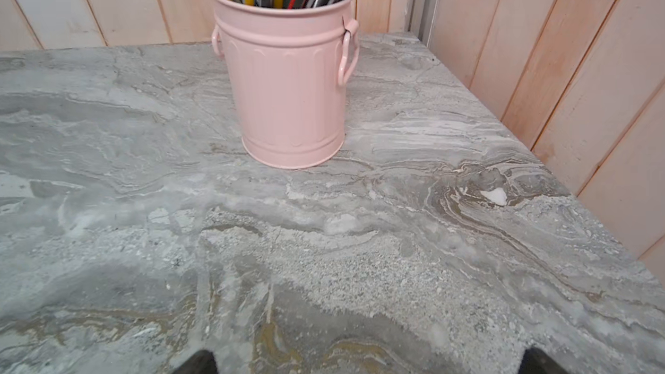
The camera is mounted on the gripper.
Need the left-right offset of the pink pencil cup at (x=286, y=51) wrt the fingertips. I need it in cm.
left 5.3 cm

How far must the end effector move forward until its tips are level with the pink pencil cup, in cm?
14.3 cm

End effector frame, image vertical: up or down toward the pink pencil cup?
up

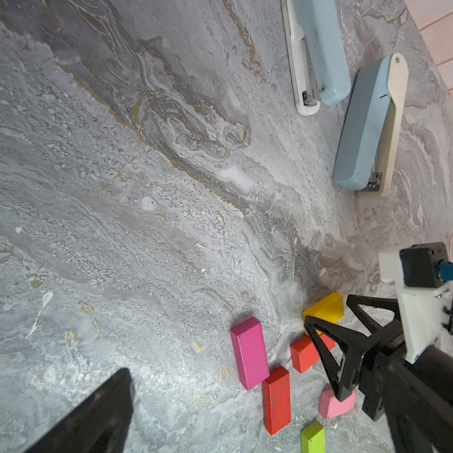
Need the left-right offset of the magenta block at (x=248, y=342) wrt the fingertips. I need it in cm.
left 1.0 cm

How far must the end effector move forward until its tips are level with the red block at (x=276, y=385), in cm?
10.9 cm

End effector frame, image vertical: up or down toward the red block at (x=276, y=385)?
down

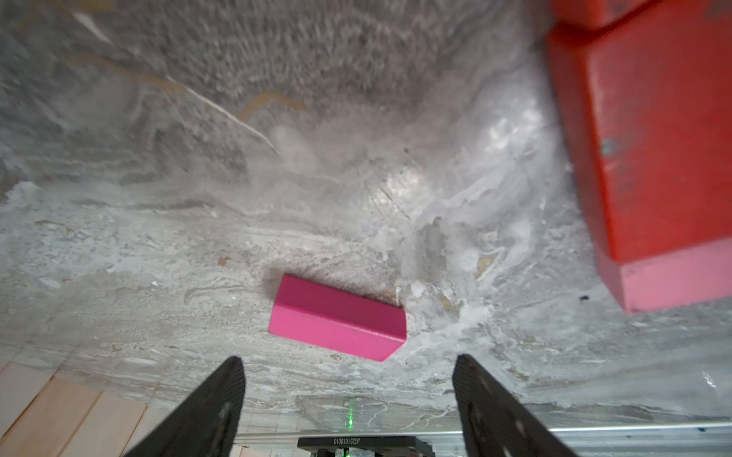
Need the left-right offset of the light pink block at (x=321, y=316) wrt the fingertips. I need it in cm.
left 1.3 cm

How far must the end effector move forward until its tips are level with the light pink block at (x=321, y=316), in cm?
1.7 cm

